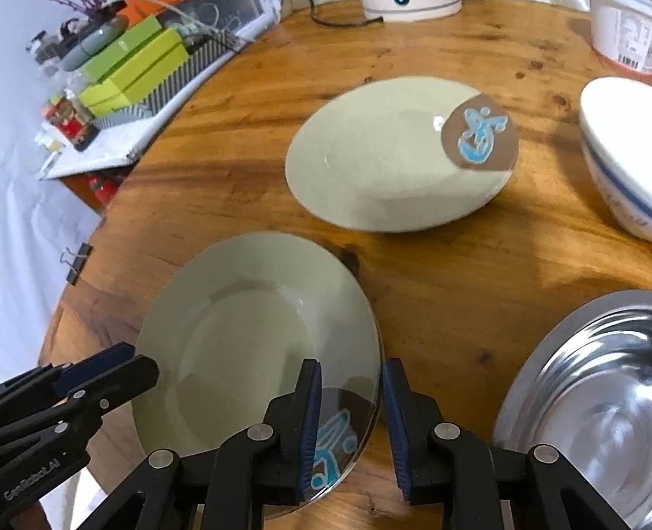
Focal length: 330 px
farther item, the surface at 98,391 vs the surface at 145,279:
surface at 145,279
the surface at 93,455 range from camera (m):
0.176
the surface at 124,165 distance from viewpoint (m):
0.433
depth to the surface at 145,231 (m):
0.271
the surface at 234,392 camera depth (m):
0.147
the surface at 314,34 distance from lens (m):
0.386
